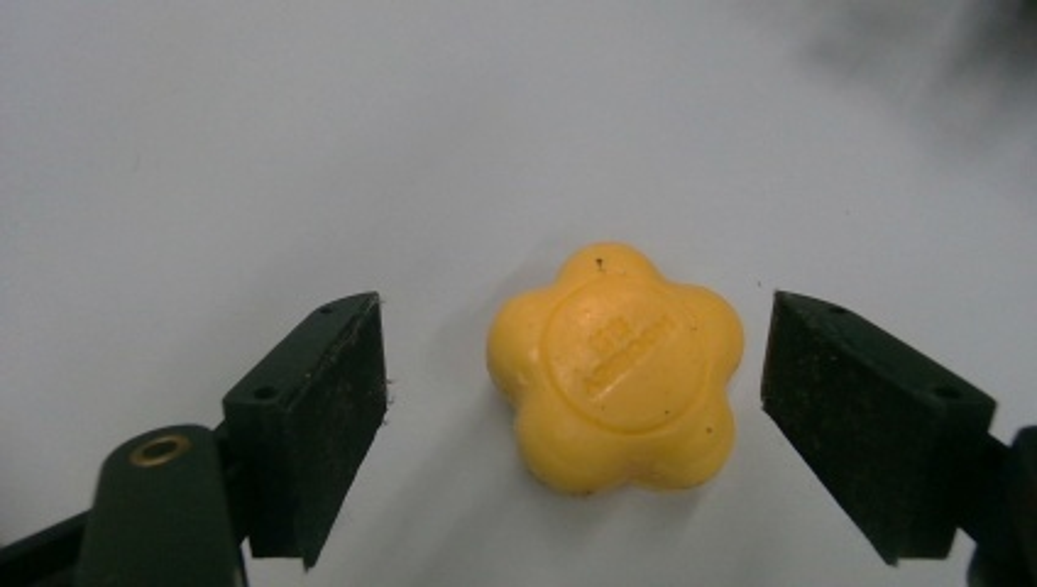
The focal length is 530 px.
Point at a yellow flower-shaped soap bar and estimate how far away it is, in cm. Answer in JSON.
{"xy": [615, 348], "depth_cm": 12.2}
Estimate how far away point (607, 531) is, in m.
0.14
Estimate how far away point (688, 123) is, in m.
0.20
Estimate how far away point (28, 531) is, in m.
0.14
